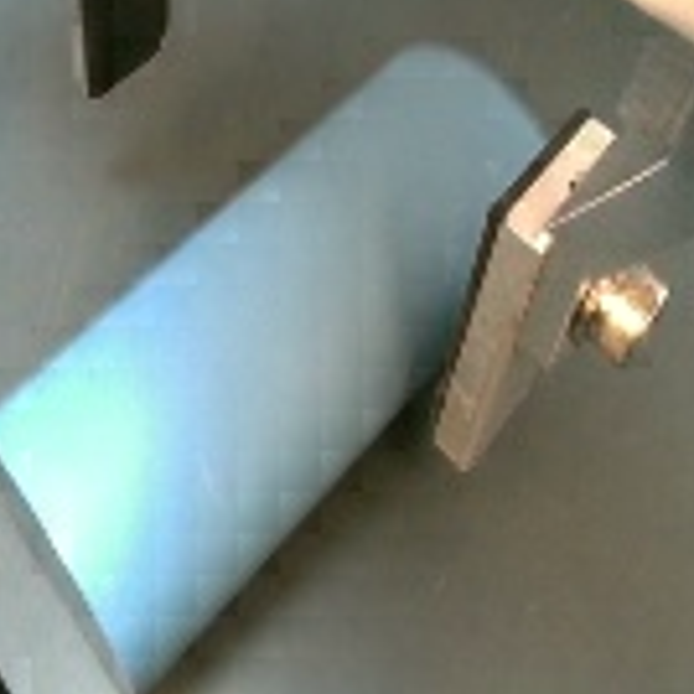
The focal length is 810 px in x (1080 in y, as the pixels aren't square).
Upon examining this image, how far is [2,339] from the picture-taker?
0.509ft

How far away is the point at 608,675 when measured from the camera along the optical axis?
0.132 m

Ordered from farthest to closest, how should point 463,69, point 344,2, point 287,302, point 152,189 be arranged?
point 344,2
point 152,189
point 463,69
point 287,302

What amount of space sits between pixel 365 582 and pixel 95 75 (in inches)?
3.91

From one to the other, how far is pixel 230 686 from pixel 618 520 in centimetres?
6.9

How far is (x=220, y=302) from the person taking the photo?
0.125m

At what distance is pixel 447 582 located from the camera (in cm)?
13.7

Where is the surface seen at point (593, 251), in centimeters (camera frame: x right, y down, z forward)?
(3.1, -0.9, 11.1)

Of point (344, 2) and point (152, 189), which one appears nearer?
point (152, 189)

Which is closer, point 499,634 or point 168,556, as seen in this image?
point 168,556

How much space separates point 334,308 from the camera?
131 millimetres

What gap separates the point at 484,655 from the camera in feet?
0.432

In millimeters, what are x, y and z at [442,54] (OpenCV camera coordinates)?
(17, -41, 157)

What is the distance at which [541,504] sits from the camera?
146mm

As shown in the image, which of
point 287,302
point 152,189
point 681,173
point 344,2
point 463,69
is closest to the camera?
point 681,173

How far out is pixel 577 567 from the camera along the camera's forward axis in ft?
0.461

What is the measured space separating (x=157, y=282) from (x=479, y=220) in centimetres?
5.6

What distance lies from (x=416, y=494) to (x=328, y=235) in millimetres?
38

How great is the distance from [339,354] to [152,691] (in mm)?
50

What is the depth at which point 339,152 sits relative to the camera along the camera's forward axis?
142 mm

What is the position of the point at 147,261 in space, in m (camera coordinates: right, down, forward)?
(-0.042, -0.014, 0.167)
